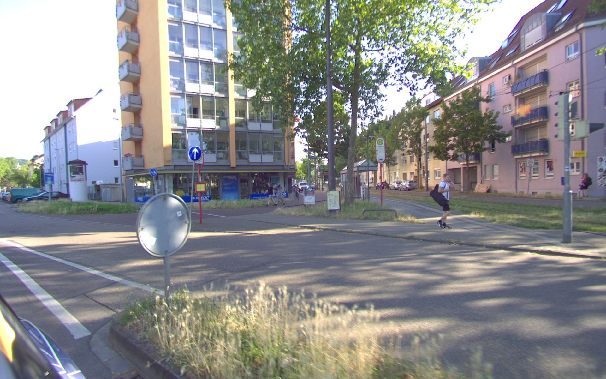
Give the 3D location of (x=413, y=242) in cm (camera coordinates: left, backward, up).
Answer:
(-287, -785, -131)

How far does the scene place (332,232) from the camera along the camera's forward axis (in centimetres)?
999

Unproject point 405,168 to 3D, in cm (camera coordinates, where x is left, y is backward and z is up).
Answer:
(-1944, -5730, 356)

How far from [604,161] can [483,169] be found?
41.1 feet

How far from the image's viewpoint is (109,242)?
353 inches

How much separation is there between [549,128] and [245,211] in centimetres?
2524

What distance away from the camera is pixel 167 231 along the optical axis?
11.7 meters

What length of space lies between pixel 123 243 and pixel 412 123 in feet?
171

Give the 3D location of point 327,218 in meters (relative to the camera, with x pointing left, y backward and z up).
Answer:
(-1.33, -14.37, -1.31)

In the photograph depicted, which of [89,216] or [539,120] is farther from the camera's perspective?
[539,120]

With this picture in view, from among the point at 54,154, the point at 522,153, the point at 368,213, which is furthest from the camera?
the point at 54,154

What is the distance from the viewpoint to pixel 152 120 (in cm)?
2706

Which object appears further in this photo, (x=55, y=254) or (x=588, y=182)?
(x=588, y=182)

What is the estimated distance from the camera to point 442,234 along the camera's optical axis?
8667 mm

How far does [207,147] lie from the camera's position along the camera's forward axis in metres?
27.7

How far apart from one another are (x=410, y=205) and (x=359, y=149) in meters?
47.8

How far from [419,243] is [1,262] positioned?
9073 millimetres

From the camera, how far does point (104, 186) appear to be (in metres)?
44.2

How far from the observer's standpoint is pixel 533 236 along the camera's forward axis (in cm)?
800

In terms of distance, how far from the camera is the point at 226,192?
27845 mm

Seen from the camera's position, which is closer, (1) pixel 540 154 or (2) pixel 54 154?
(1) pixel 540 154

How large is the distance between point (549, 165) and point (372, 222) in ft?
74.1

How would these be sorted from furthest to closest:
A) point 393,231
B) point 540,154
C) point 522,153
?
1. point 522,153
2. point 540,154
3. point 393,231
